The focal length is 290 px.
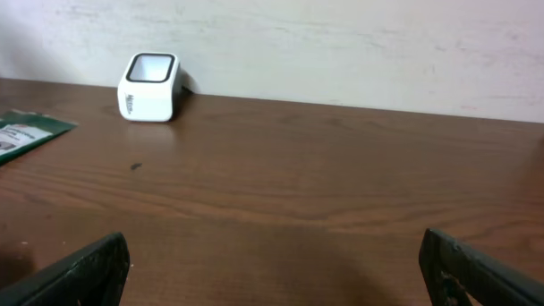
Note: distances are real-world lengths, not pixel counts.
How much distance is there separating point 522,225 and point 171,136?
47.7 cm

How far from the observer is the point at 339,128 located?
51.3 cm

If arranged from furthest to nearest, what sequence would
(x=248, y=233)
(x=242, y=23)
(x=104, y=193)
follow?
(x=242, y=23)
(x=104, y=193)
(x=248, y=233)

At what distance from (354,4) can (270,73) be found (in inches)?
7.56

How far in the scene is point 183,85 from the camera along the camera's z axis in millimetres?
595

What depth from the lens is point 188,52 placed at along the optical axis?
0.559m

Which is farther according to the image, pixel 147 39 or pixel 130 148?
pixel 147 39

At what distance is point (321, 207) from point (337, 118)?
0.251 meters

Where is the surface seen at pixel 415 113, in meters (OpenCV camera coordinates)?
(0.293, -0.081, 0.593)

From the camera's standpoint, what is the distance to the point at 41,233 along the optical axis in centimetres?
28.4

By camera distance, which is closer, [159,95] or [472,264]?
[472,264]

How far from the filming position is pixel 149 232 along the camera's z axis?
295mm

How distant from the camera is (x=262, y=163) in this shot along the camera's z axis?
0.410 meters

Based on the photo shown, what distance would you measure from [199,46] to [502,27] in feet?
1.785

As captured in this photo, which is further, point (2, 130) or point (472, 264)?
point (2, 130)

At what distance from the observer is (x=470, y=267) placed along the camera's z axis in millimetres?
69

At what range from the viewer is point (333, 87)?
579mm

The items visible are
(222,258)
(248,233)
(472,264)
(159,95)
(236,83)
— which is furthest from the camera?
(236,83)

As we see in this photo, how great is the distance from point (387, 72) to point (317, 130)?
0.194 m

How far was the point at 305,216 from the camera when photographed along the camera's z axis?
1.076 feet

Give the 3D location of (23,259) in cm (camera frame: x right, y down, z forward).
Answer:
(-22.5, 9.6, 25.9)

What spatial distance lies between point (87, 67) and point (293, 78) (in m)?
0.426

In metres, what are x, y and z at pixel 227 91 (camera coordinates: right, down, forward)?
(-0.092, -0.127, 0.599)
